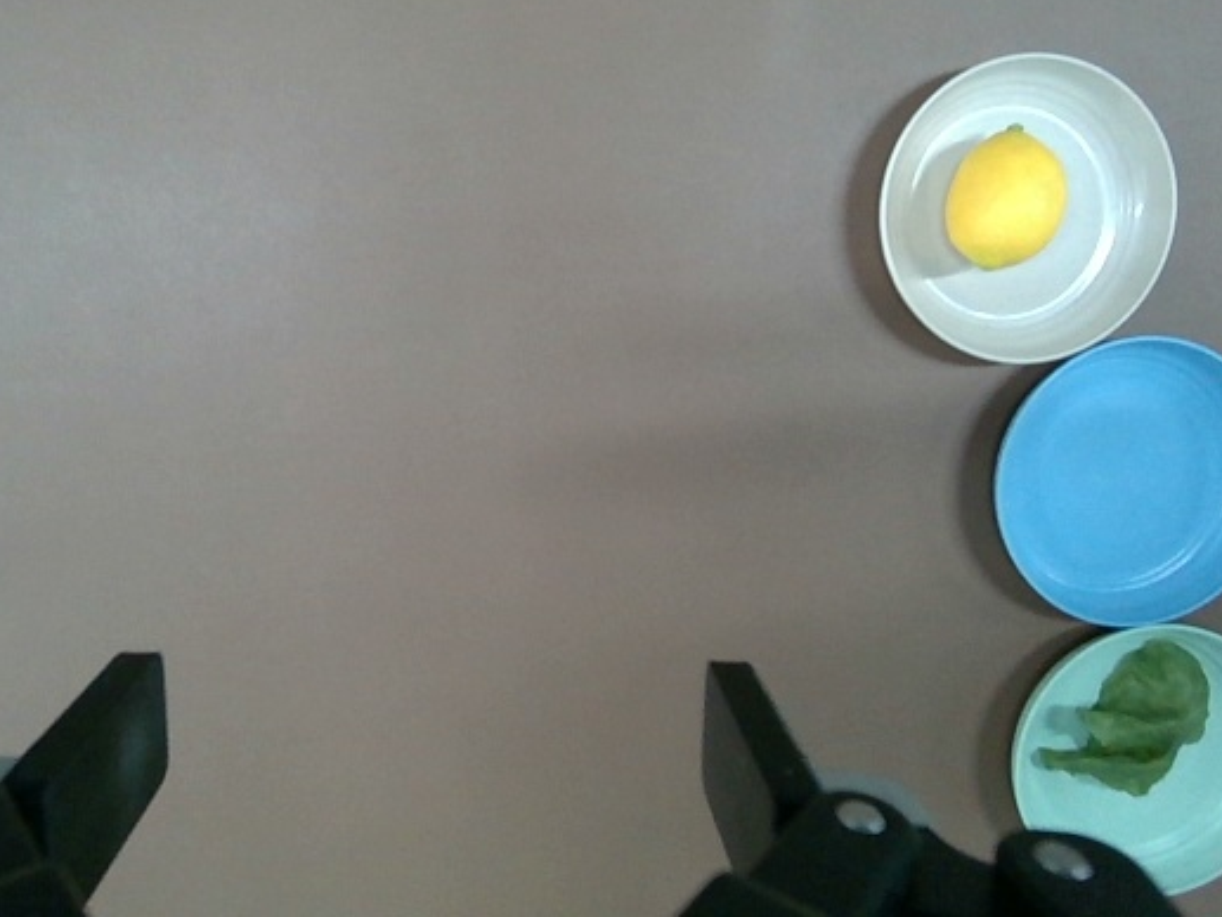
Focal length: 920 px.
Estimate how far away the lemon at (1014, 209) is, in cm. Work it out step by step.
Actual size ≈ 6.9 cm
Edges: (965, 160), (1047, 242)
Size in the image = √((1047 − 965)² + (242 − 160)²) = 116 px
Depth = focal length × actual size ÷ size in the image = 920 × 6.9 ÷ 116 = 54.7 cm
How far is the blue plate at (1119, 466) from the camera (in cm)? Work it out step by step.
Actual size ≈ 19.5 cm
Edges: (1117, 341), (1117, 625)
Size in the image = 625 − 341 = 284 px
Depth = focal length × actual size ÷ size in the image = 920 × 19.5 ÷ 284 = 63.2 cm
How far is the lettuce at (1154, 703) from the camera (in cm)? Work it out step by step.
Actual size ≈ 10.6 cm
Edges: (1090, 775), (1195, 660)
Size in the image = √((1195 − 1090)² + (775 − 660)²) = 156 px
Depth = focal length × actual size ÷ size in the image = 920 × 10.6 ÷ 156 = 62.5 cm
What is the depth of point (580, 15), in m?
0.582
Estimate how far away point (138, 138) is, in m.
0.574
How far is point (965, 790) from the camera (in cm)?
64.7
